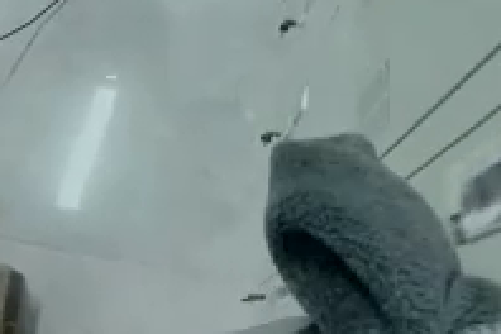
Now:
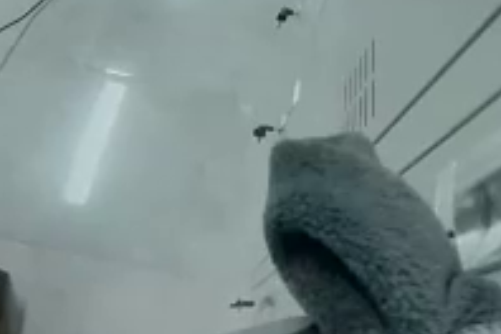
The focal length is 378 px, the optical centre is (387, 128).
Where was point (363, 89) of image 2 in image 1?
[377, 105]
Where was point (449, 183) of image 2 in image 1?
[448, 182]
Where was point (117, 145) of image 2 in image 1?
[126, 150]
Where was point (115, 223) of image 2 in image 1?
[125, 225]
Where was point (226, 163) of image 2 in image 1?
[233, 167]
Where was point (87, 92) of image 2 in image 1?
[95, 98]
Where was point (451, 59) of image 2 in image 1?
[457, 85]
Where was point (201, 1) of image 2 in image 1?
[203, 10]
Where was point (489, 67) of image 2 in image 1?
[487, 94]
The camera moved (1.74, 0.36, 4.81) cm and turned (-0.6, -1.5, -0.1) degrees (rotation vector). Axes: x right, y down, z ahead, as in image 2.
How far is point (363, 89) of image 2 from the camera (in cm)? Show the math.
Match in image 1: (377, 105)
Lens distortion: small
Without the rotation = (377, 105) rotated by (0.6, 1.5, 0.1) degrees = (387, 101)
Disparity in x = 387 - 363 = 24 px
Pixels from centre = 387 - 387 = 0 px
Depth = (focal length × move right - pixels from centre × move ahead) / disparity = (378 × 1.74 - 0 × 4.81) / 24 = (657.72 - 0) / 24 = 657.72 / 24 = 27.4 cm
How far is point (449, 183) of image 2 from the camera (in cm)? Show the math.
Match in image 1: (448, 182)
Lens distortion: small
Without the rotation = (448, 182) rotated by (0.6, 1.5, 0.1) degrees = (458, 178)
Disparity in x = 458 - 449 = 9 px, too small to triangulate
Estimated depth ≈ 14.4 cm
